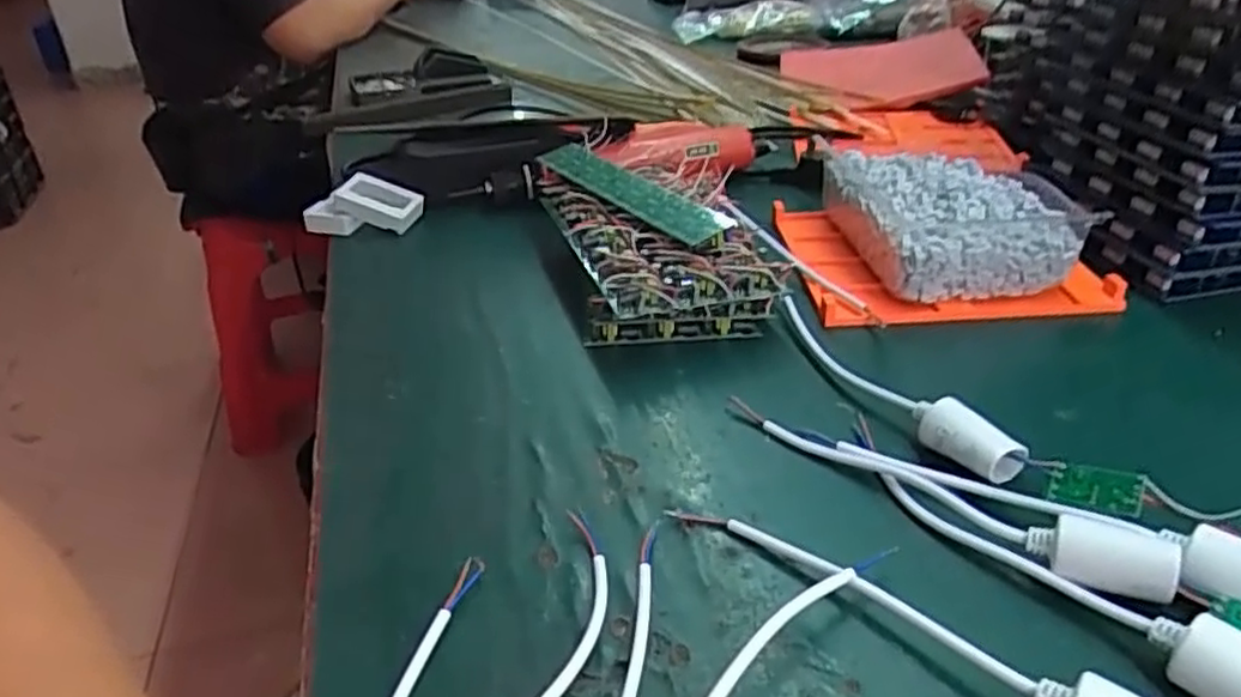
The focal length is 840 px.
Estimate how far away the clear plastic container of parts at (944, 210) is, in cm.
58.3
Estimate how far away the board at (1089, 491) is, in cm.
37.3
